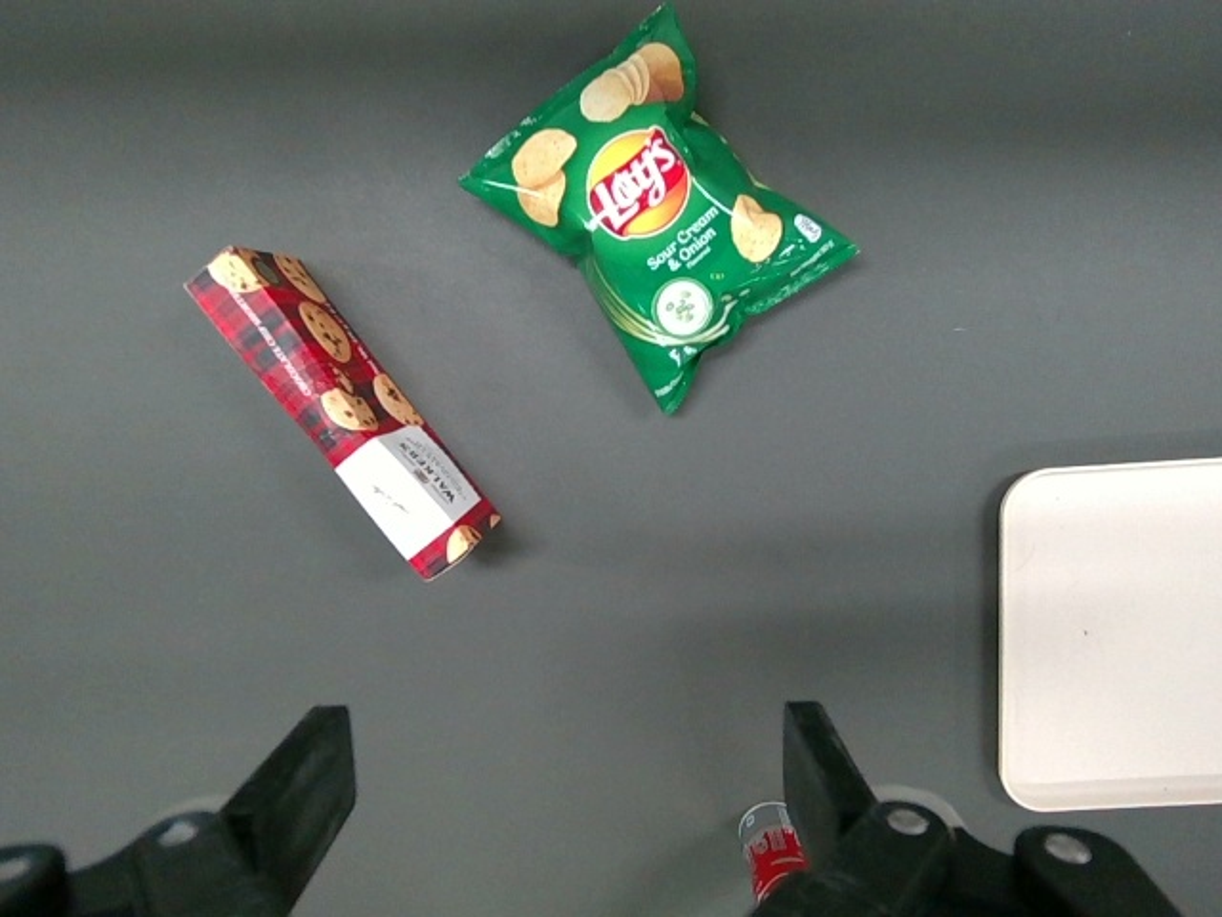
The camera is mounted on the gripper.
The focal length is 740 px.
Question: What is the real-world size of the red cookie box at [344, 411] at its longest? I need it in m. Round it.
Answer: I'd guess 0.24 m.

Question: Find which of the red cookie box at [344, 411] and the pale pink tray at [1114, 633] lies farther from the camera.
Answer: the pale pink tray

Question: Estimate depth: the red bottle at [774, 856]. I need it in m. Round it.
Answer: Somewhere near 0.52 m.

